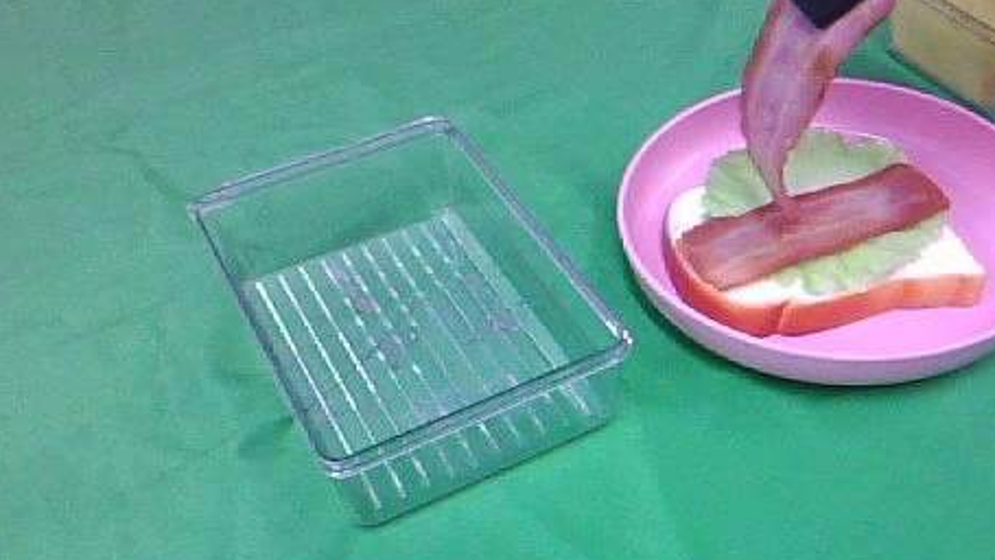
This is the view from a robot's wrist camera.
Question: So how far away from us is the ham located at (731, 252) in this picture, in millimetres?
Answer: 496

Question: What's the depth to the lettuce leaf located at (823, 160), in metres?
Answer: 0.541

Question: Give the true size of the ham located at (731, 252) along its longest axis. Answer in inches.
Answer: 5.0

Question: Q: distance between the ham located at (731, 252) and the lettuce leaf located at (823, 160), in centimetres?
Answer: 8.7

